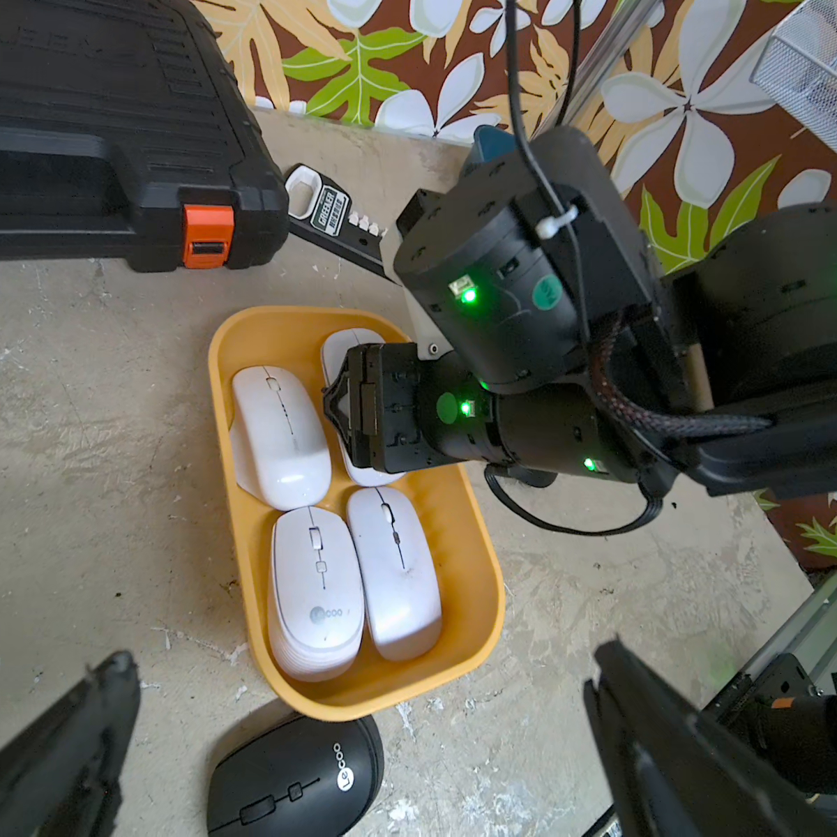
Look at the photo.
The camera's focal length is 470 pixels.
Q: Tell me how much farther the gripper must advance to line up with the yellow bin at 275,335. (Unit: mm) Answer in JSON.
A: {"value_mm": 275}
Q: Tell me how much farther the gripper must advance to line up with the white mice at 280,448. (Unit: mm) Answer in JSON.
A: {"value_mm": 211}
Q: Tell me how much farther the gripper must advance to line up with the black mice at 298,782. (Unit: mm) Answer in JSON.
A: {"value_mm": 72}
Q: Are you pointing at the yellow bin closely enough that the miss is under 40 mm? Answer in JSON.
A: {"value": false}
